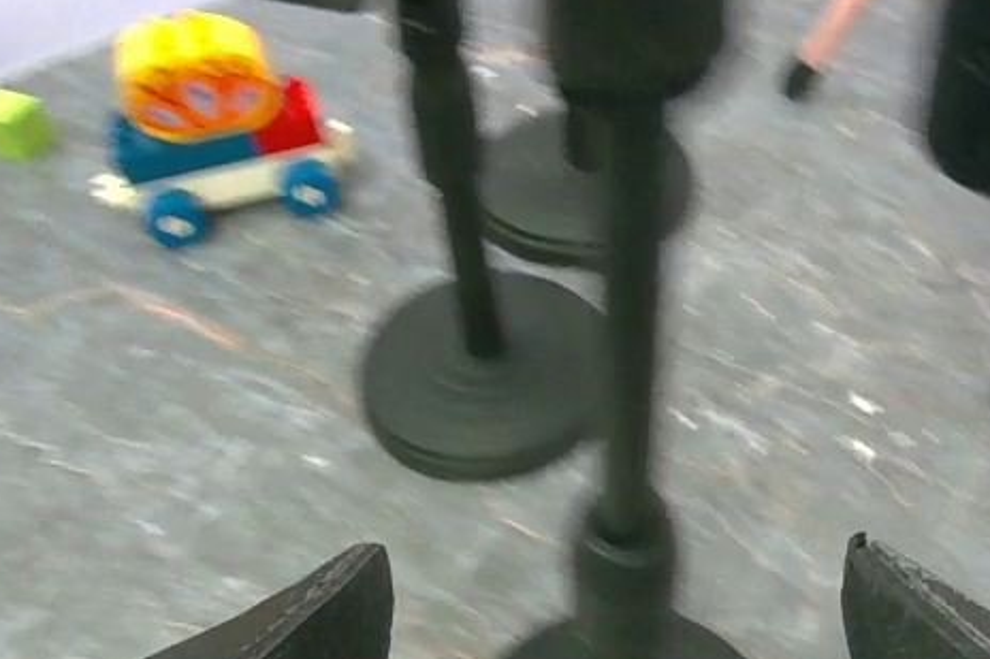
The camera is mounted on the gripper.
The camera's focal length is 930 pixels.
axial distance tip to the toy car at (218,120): 30.1 cm
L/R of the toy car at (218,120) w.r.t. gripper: left
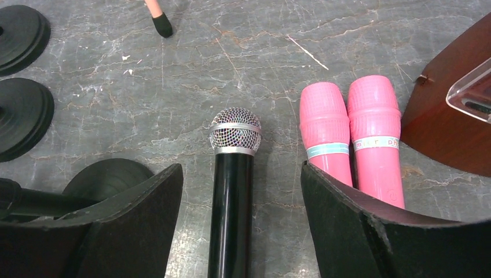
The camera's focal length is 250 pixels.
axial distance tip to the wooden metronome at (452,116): 5.1 cm
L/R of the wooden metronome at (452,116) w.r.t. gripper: right
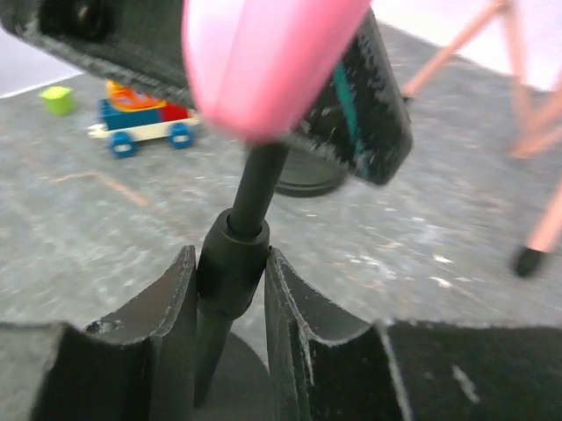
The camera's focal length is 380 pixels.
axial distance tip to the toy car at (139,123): 25.0 cm
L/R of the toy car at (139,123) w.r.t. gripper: left
